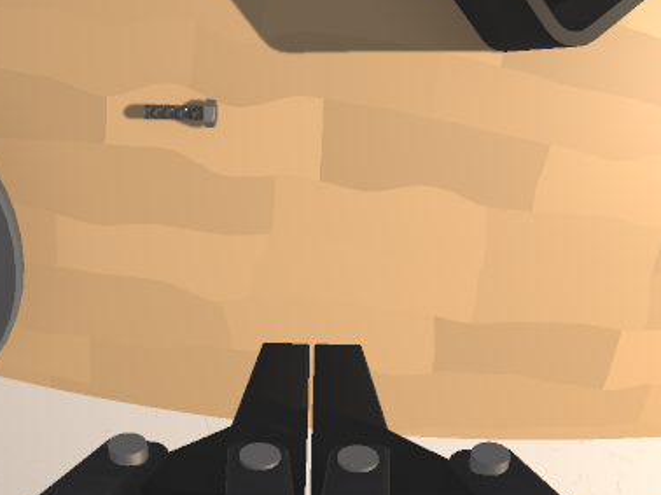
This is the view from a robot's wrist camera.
Q1. what is distance of the bolt at column 184, row 112 to the camera
Answer in m. Answer in a sentence.
A1. Looking through the camera, the bolt at column 184, row 112 is about 0.299 m away.

Q2. How far from the camera would you say pixel column 539, row 116 is (m)? Answer in a sentence.
A2. Looking through the camera, pixel column 539, row 116 is about 0.317 m away.

Q3. How much distance lies between pixel column 380, row 25 and the bolt at column 184, row 112, point to point (m)? Answer in a sentence.
A3. Between pixel column 380, row 25 and the bolt at column 184, row 112, the distance is 0.109 m.

Q4. Please determine how far apart pixel column 231, row 84 and pixel column 539, row 116 are. Answer in m. Answer in a sentence.
A4. A straight line from pixel column 231, row 84 to pixel column 539, row 116 would be 0.165 m long.

Q5. How far into the scene is pixel column 231, row 84, counting from the camera (m)? Answer in a sentence.
A5. Pixel column 231, row 84 sits 0.305 m from the camera.

